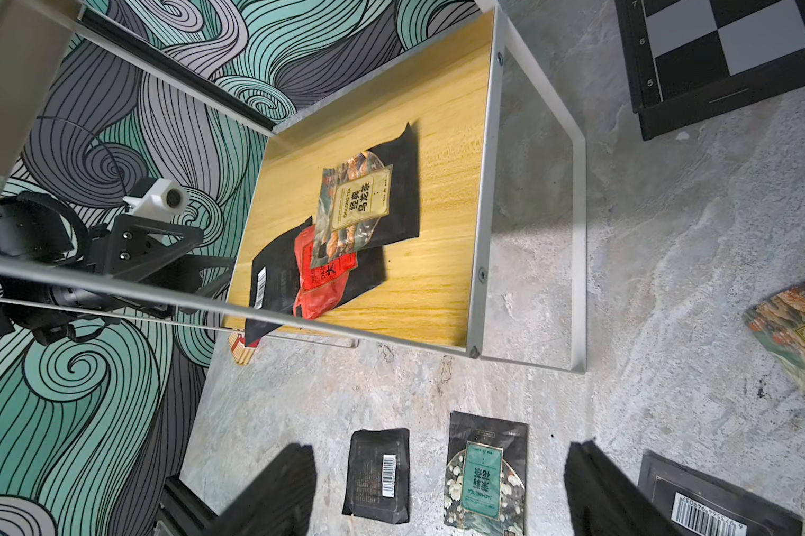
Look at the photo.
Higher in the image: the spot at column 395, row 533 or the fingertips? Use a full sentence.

The fingertips are higher in the image.

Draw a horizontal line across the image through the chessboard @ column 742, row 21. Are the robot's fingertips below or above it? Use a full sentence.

In the image, the robot's fingertips are below the chessboard @ column 742, row 21.

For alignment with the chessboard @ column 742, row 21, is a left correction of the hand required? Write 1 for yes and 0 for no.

0

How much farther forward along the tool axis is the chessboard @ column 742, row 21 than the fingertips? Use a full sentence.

The gripper's remaining advance to be level with the chessboard @ column 742, row 21 is 0.224 meters.

